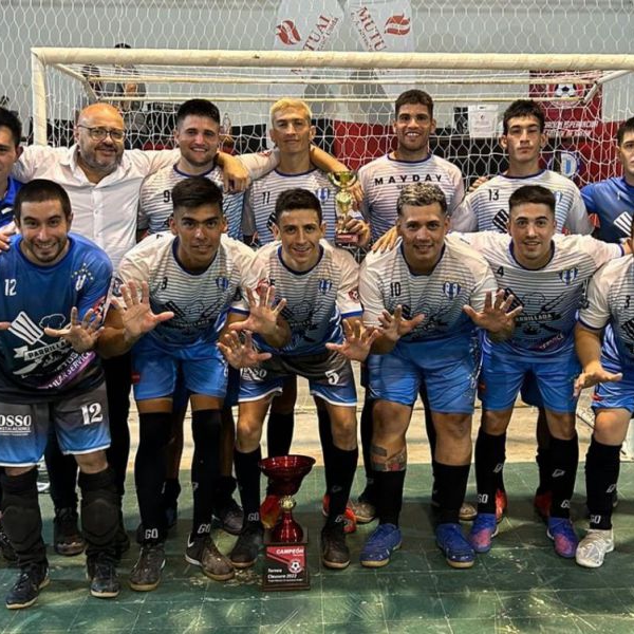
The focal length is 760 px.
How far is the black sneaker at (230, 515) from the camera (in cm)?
331.4
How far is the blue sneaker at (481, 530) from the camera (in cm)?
312.5
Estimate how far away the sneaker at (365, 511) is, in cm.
344.9
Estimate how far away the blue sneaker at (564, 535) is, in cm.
307.6
